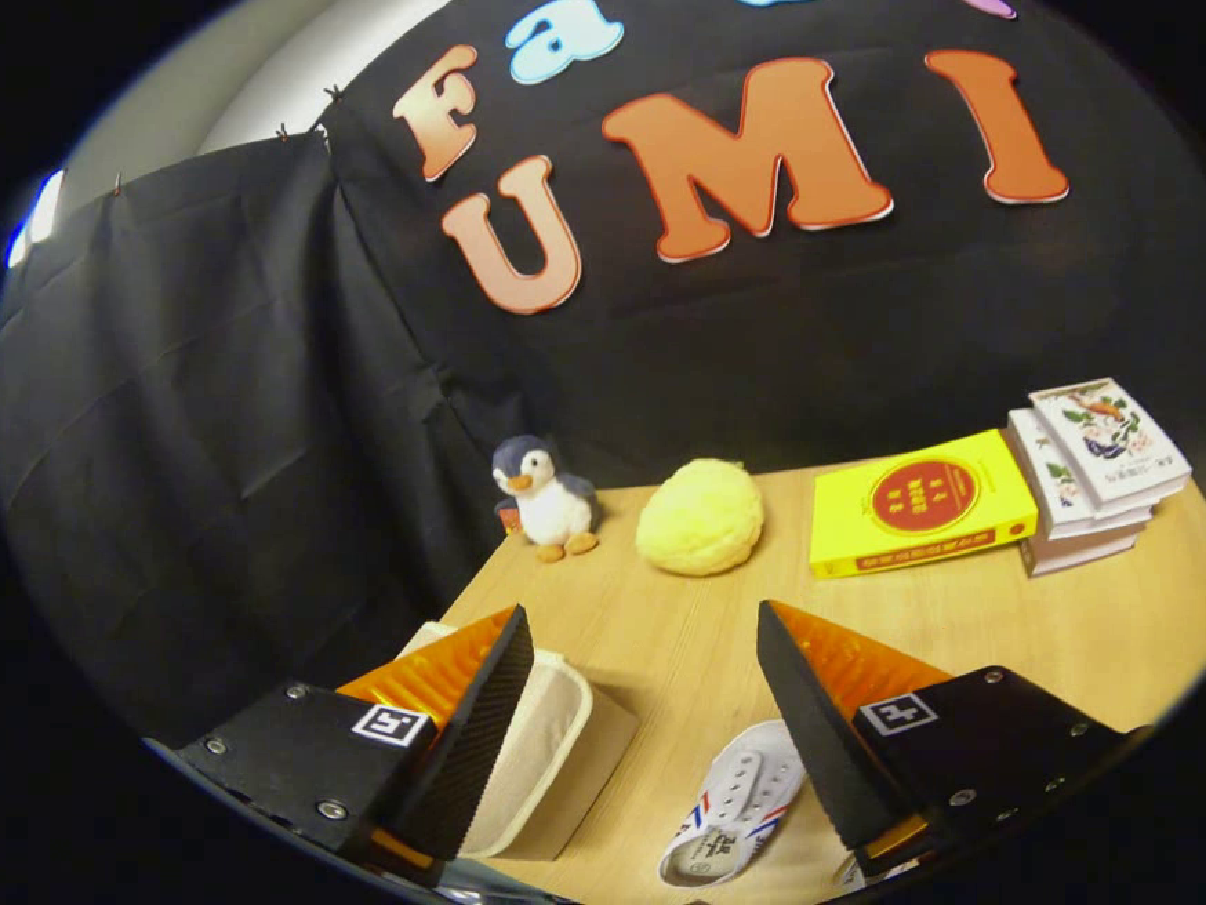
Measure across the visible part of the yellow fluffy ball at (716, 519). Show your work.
Physical size ≈ 15.5 cm
Opposite edges: (644, 507), (763, 528)
Size in pixels = sqrt((763 - 644)^2 + (528 - 507)^2) = 121 px
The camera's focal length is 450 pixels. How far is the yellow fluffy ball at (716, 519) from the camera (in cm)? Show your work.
Depth = focal length * physical size / size in pixels = 450 * 15.5 / 121 = 57.6 cm
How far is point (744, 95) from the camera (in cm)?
44.8
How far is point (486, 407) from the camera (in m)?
1.033
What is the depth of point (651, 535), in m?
0.553
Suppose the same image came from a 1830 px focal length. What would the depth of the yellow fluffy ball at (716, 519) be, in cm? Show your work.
Depth = focal length * physical size / size in pixels = 1830 * 15.5 / 121 = 234.4 cm
